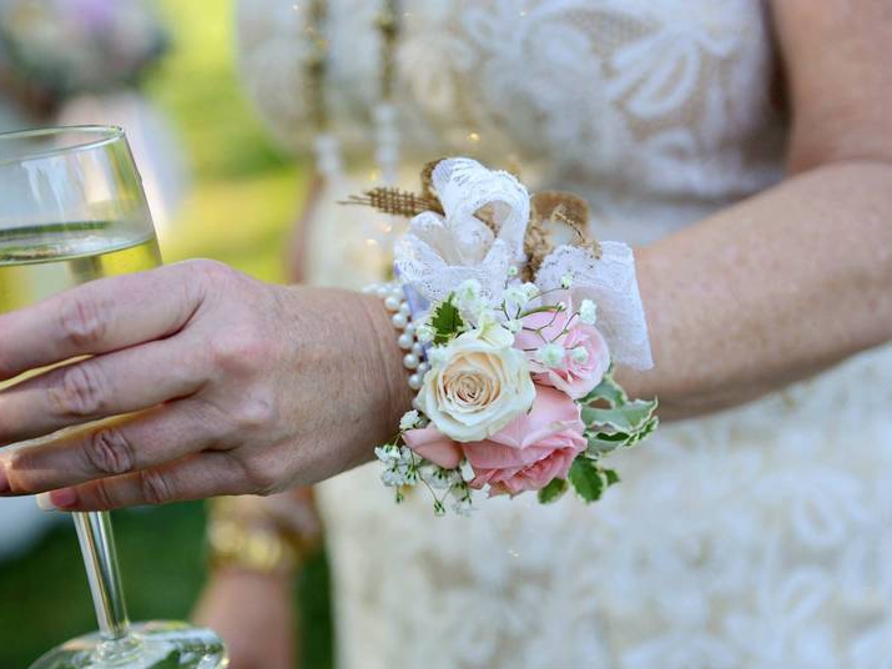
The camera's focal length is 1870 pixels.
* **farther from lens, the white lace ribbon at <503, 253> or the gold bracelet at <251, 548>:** the gold bracelet
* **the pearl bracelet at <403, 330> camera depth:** 57.9 centimeters
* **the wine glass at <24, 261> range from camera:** 56.1 centimeters
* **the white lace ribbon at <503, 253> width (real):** 3.5 centimeters
